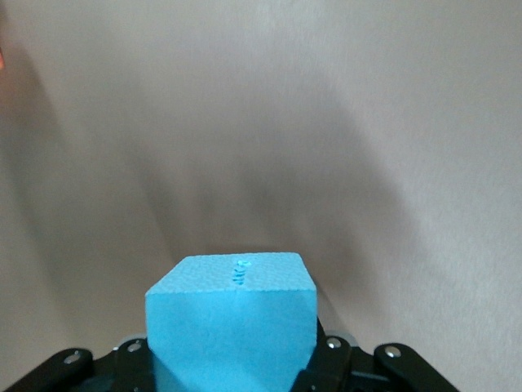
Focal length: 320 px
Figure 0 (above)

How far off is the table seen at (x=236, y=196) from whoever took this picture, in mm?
196mm.
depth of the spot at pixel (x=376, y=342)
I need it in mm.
169mm.
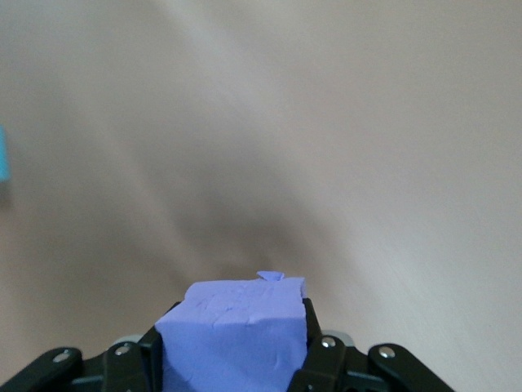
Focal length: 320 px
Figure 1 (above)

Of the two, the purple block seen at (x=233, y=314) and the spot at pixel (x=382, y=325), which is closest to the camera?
The purple block seen at (x=233, y=314).
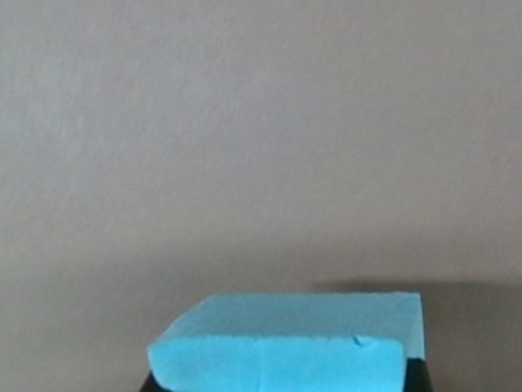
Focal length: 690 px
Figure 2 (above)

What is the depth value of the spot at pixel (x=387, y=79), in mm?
212mm.
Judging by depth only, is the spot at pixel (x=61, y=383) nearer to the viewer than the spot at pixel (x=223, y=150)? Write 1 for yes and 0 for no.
0
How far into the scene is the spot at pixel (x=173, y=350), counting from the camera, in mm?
145mm.
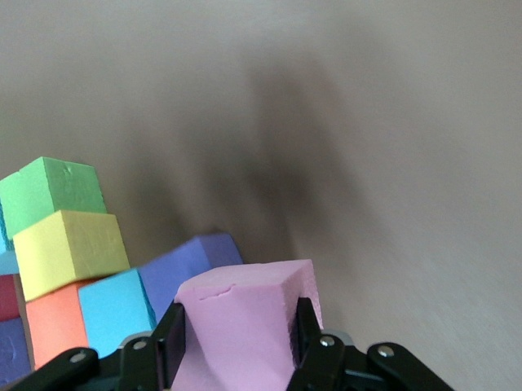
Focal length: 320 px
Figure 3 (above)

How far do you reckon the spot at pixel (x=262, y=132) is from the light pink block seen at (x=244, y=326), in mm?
194mm.
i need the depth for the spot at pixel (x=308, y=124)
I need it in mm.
276mm.
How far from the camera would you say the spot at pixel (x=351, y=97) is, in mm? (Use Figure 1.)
258mm.
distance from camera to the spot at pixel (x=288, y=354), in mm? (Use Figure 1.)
113mm.
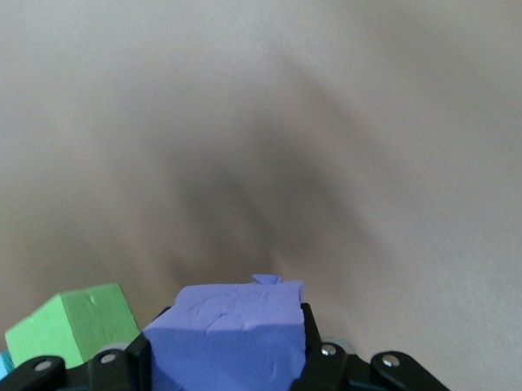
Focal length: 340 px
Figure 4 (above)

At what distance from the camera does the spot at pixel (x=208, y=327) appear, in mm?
118mm.
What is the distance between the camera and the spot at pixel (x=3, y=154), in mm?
366mm.
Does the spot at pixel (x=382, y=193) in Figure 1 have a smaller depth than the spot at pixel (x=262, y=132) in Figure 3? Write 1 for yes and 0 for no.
1
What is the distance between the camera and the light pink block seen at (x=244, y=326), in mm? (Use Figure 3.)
132mm.
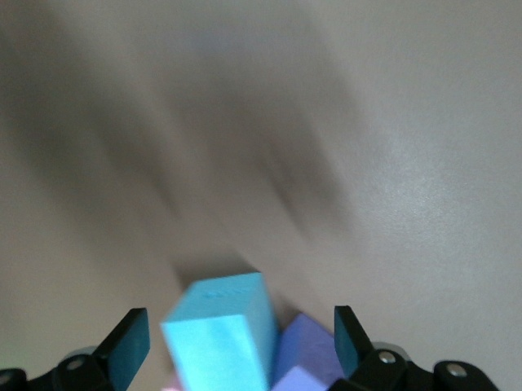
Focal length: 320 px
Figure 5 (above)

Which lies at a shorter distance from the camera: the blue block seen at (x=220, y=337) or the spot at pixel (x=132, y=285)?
The blue block seen at (x=220, y=337).
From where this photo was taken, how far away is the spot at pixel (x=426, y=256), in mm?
223mm.
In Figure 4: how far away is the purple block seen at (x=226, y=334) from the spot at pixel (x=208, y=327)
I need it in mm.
8mm.
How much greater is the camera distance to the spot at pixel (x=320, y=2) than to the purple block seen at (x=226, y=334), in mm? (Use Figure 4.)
151mm.
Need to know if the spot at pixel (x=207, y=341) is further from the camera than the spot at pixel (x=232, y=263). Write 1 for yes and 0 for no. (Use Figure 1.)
0
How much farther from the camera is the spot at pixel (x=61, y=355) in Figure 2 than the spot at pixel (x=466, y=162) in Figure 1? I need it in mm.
39mm.
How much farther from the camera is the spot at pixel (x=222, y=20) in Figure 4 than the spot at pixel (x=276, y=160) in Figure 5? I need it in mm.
65mm.
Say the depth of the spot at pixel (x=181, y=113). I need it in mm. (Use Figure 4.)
296mm.
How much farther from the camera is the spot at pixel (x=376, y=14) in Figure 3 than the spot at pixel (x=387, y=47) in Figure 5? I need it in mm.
69mm.
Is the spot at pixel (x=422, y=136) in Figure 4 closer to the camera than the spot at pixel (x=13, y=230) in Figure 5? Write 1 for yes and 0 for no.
1
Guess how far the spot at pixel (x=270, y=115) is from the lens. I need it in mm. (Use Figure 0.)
192mm.
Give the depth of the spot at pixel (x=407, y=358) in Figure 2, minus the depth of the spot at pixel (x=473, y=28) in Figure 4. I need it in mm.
-76mm.
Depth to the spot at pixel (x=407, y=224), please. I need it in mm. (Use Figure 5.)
221mm.
